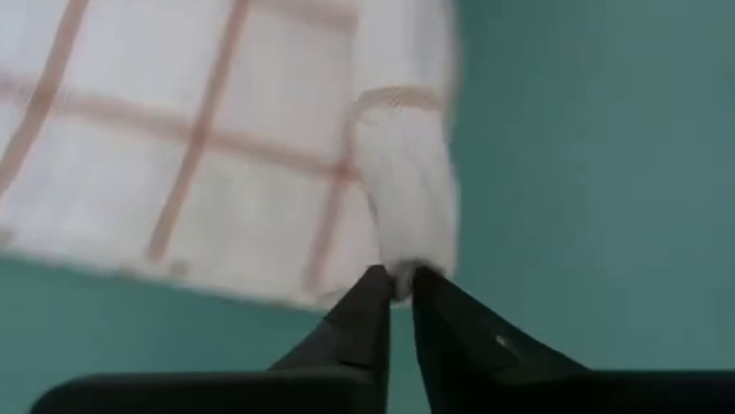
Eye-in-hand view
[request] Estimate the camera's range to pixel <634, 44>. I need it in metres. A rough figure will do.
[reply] That's 0.23 m.
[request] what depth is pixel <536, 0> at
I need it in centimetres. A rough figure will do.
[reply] Its depth is about 22 cm.
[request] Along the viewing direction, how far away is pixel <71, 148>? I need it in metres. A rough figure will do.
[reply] About 0.15 m.
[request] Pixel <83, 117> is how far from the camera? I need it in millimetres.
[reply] The depth is 153 mm.
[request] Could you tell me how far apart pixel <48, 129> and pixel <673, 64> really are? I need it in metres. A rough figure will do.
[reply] Looks like 0.30 m.
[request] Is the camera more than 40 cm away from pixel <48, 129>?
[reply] No
